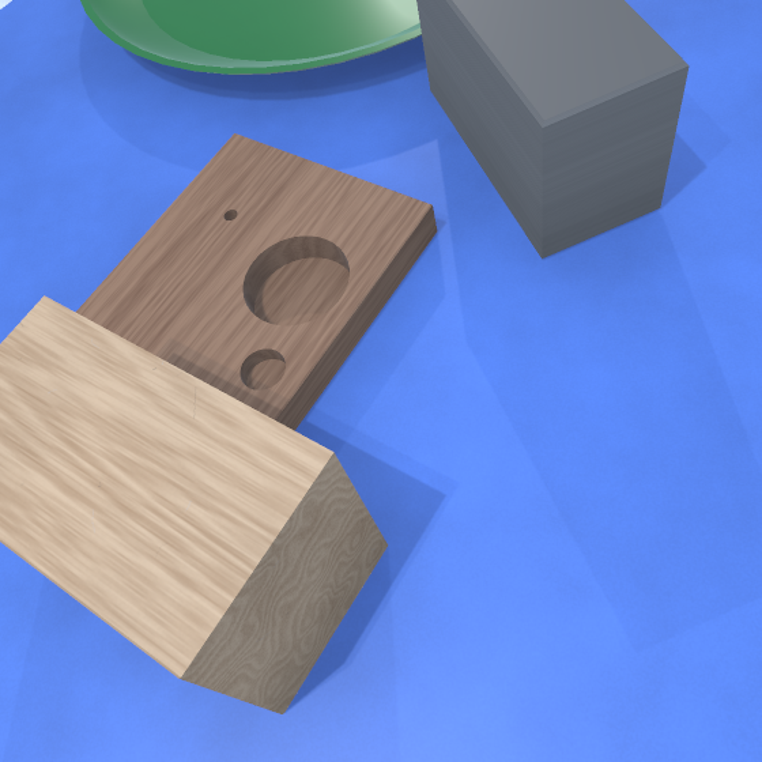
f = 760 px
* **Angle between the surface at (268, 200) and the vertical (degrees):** 90 deg
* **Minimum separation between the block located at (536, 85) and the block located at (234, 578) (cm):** 11 cm
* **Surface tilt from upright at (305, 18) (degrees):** 90 deg
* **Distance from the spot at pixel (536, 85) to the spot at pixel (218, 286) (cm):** 13 cm
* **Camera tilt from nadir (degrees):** 31 deg
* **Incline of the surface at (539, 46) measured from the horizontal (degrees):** 0 deg
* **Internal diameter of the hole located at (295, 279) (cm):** 4 cm
